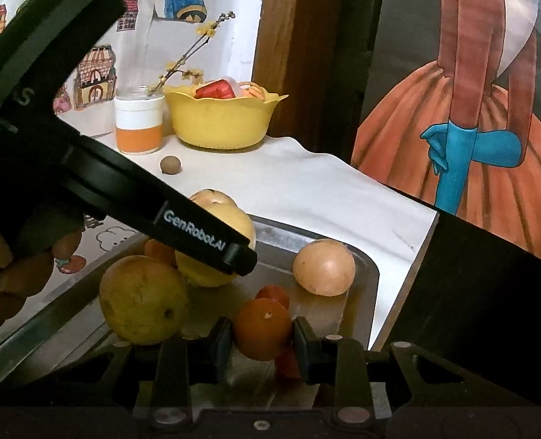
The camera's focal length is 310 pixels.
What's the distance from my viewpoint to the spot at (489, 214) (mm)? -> 639 mm
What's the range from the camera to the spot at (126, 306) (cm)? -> 14.6 cm
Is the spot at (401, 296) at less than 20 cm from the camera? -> no
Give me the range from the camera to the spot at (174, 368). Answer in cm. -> 7.1 cm
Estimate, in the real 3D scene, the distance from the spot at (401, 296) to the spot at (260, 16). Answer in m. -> 0.596 m
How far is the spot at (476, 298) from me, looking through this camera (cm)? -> 71.8 cm
